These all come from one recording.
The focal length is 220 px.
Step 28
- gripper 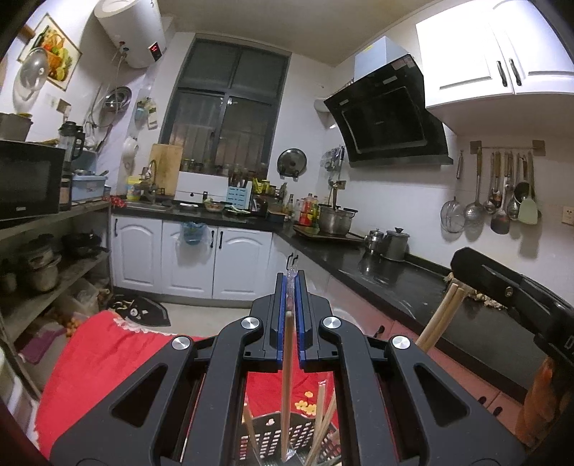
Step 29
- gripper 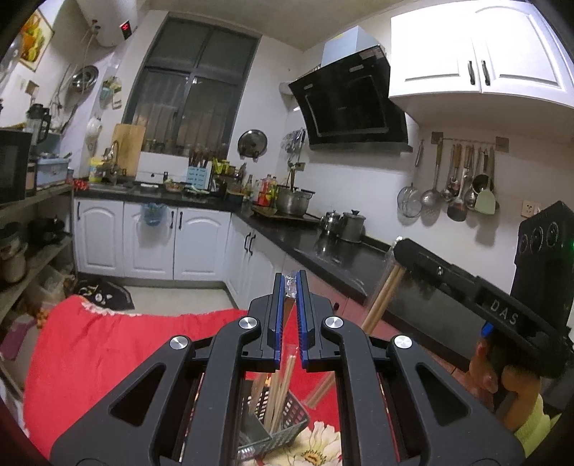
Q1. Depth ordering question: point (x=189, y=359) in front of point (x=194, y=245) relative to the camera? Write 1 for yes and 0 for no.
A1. 1

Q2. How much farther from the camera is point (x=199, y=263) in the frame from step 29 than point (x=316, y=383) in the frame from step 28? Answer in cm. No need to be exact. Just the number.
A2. 122

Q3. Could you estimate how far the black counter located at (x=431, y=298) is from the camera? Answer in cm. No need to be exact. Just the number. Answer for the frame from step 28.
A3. 59

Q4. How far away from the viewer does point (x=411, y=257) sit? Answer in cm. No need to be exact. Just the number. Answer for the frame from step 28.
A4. 109

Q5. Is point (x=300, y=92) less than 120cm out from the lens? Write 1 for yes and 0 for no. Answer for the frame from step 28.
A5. 0

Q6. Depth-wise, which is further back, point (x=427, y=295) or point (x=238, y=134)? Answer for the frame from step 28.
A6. point (x=238, y=134)

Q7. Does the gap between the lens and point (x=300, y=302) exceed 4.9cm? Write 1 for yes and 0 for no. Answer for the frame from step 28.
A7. 1

